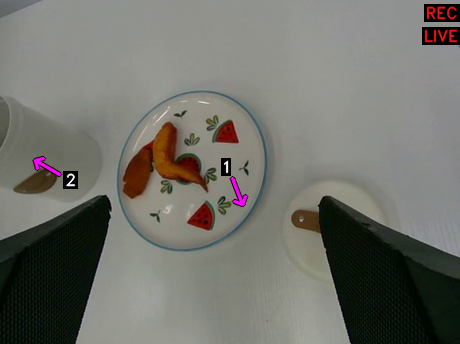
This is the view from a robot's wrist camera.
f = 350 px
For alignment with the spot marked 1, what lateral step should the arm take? right: 3.0 cm
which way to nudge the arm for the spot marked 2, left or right left
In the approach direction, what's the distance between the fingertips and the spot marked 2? 17.5 cm
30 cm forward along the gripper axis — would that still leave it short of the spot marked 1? no
